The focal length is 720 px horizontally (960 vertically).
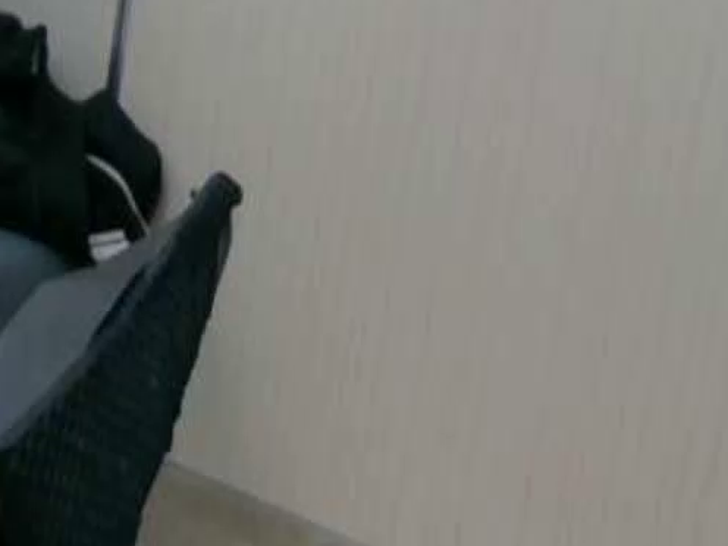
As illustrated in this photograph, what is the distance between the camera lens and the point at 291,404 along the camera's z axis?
1136mm

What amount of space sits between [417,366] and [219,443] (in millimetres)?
335

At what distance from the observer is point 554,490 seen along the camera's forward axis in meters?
1.012

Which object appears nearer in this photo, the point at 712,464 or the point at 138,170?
the point at 712,464

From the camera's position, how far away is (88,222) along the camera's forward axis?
100.4 centimetres

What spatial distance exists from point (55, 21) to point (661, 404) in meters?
1.021

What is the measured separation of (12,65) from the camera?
1070 millimetres

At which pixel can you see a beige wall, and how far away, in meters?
[605, 140], 0.948 meters

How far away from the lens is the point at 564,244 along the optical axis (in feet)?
3.212

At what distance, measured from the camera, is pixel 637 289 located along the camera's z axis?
0.950 metres

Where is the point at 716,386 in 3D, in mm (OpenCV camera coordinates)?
(481, 119, 923)

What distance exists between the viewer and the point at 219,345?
3.829 ft

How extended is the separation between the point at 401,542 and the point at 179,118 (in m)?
0.588

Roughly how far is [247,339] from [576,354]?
49.9 cm

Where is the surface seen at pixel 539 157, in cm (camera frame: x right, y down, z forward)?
(24.6, -12.0, 98.1)

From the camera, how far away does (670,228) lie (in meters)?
0.929

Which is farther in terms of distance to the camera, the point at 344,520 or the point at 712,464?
the point at 344,520
